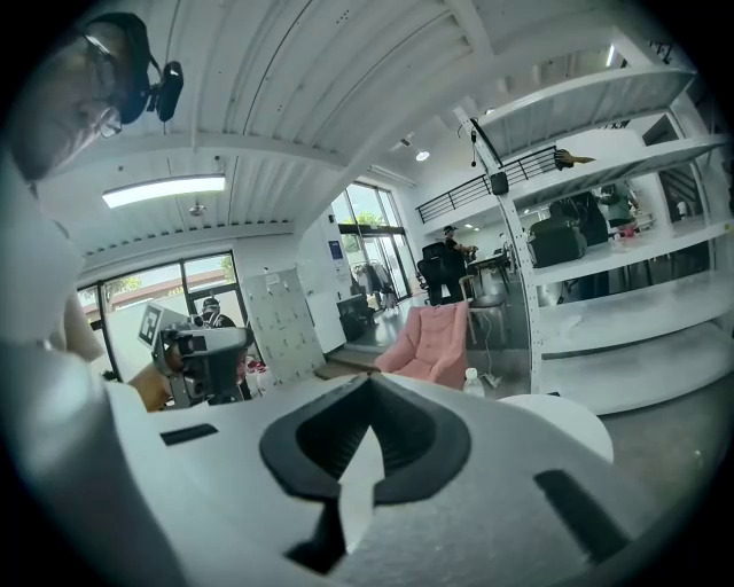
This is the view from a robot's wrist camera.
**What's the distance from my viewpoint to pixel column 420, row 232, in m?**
6.994

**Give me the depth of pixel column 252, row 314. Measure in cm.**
227.3

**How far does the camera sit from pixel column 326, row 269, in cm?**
379.7

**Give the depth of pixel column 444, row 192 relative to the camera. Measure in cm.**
617.9

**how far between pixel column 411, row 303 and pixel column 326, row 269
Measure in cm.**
279.5

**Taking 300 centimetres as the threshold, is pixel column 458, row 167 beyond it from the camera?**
Yes

